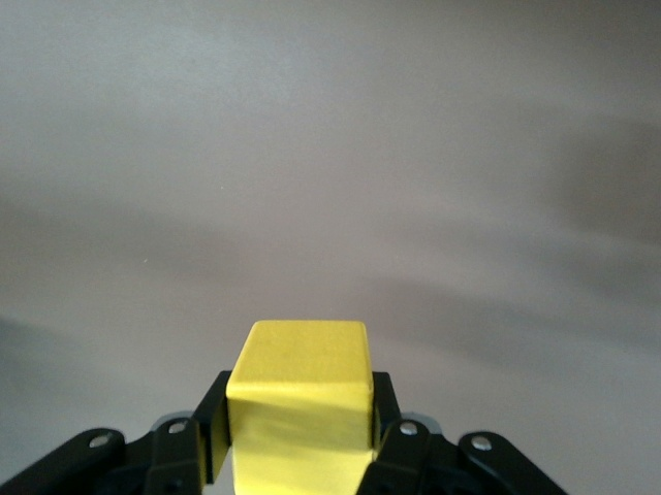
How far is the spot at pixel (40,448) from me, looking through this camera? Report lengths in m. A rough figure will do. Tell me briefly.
From the lens, the spot at pixel (40,448) is about 0.48 m away.

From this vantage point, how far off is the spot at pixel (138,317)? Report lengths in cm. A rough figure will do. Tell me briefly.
From where the picture was taken, the spot at pixel (138,317) is about 42 cm away.

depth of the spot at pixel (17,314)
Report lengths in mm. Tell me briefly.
The z-distance from the camera to the spot at pixel (17,314) is 435 mm.

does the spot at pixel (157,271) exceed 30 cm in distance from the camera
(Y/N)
Y

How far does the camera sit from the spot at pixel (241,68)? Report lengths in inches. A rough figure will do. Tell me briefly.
Measured from the camera, the spot at pixel (241,68) is 14 in away.

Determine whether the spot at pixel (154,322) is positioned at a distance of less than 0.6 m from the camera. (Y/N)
Y

